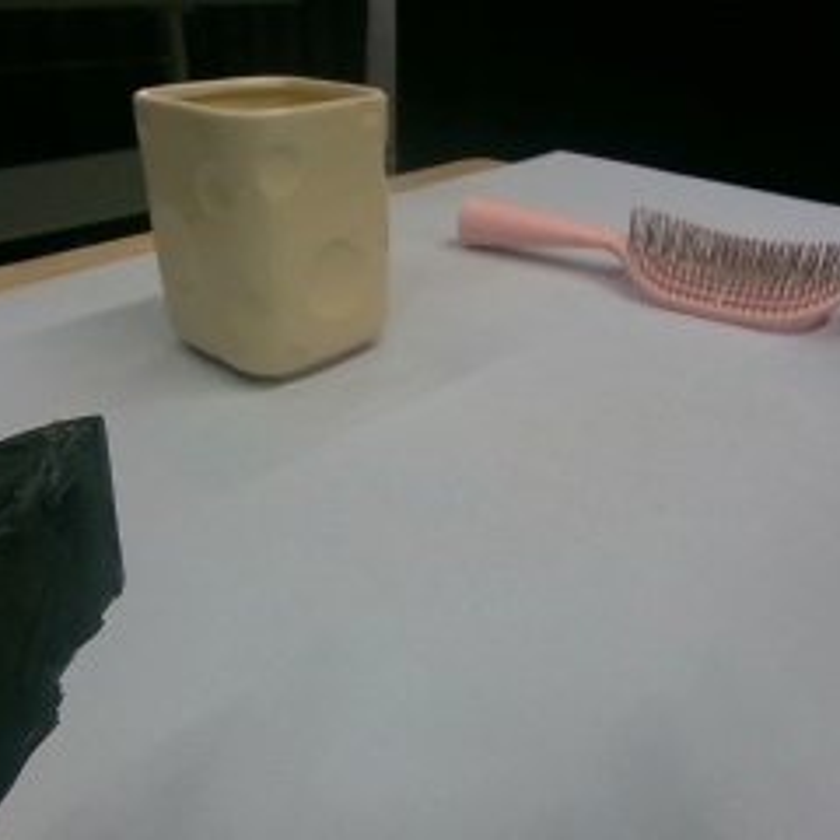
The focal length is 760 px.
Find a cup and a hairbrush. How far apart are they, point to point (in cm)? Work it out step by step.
Cup: at (264, 145), depth ≈ 26.9 cm
Hairbrush: at (747, 281), depth ≈ 40.2 cm
Gap across the image ≈ 23.2 cm
Depth gap = 40.2 - 26.9 = 13.3 cm
Straight-line distance = sqrt(gap across the image^2 + depth gap^2) = sqrt(23.2^2 + 13.3^2) = 26.7 cm
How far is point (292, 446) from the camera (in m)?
0.28
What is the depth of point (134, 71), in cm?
164.7
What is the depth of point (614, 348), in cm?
36.3
